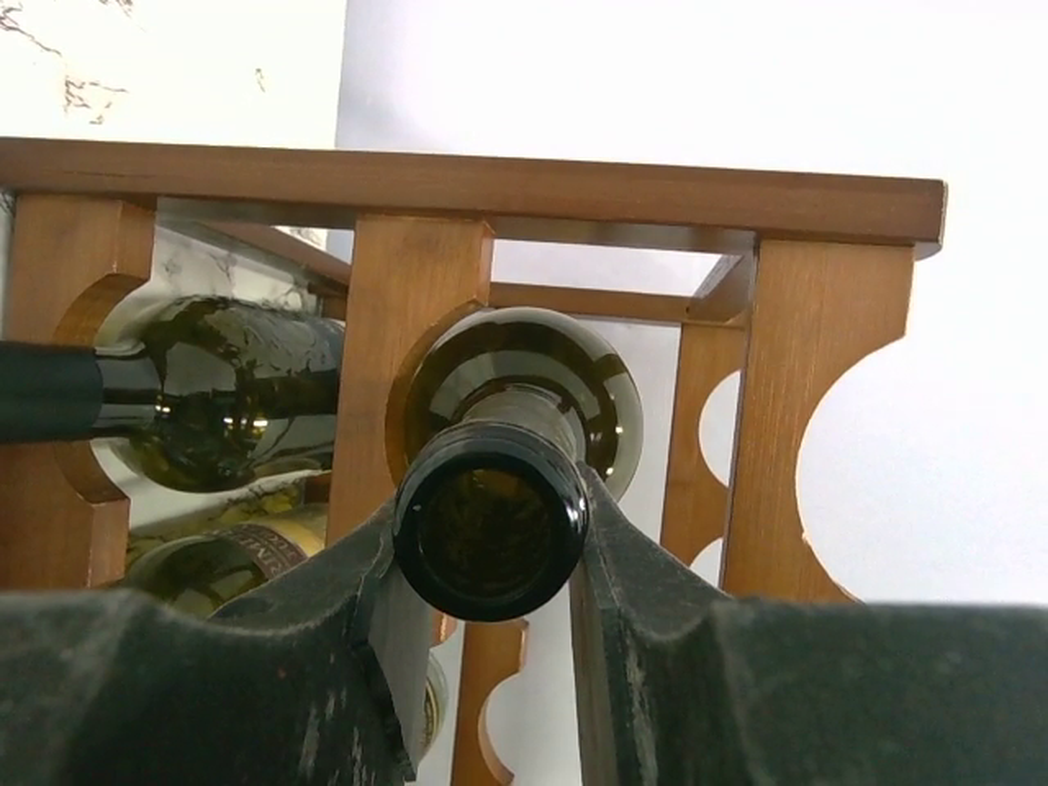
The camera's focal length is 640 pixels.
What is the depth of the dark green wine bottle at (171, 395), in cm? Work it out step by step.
Real size ≈ 6.3 cm
Edges: (171, 305), (171, 487)
Apparent size = 487 - 305 = 182 px
Depth = focal length * real size / apparent size = 640 * 6.3 / 182 = 22.2 cm
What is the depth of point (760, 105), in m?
0.41
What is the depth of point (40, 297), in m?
0.19
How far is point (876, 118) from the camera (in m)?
0.40
